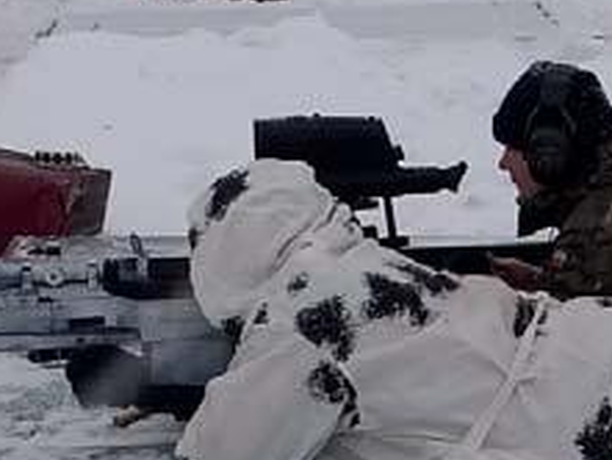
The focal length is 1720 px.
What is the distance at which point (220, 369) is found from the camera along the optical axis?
143 inches

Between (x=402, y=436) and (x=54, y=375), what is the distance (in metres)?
1.29

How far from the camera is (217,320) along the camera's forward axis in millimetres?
3435

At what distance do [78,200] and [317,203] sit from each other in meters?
2.02

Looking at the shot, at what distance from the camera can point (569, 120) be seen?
3.77 m

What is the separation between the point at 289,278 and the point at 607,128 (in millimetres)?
913

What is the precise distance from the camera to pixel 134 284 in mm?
3646

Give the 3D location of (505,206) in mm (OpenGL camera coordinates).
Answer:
(693, 81, -5983)

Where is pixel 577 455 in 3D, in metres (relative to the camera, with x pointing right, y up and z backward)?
(0.52, -0.43, -3.28)

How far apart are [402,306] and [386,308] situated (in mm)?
39

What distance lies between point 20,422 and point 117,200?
2016 millimetres

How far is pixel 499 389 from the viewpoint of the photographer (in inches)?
131

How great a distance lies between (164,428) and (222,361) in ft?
1.26

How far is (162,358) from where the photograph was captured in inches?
142

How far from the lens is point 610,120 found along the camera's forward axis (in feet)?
12.6

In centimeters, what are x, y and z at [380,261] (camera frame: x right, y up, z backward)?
(15, -6, -339)

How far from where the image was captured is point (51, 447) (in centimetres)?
382

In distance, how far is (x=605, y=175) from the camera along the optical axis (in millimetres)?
3819
